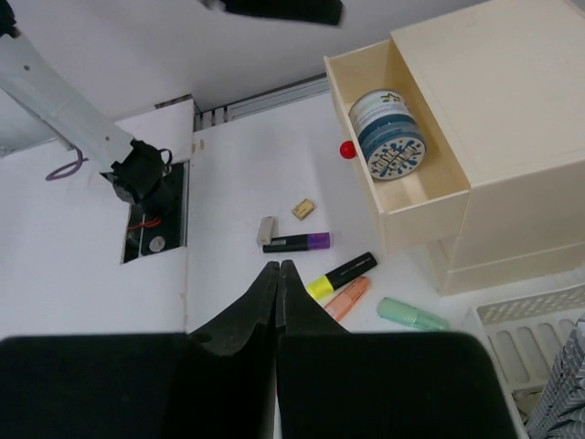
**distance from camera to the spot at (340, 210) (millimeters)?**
577 mm

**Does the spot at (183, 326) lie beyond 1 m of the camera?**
no

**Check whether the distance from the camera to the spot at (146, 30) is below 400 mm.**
no

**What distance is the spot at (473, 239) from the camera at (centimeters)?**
34.5 cm

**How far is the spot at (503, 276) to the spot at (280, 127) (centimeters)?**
47.1 cm

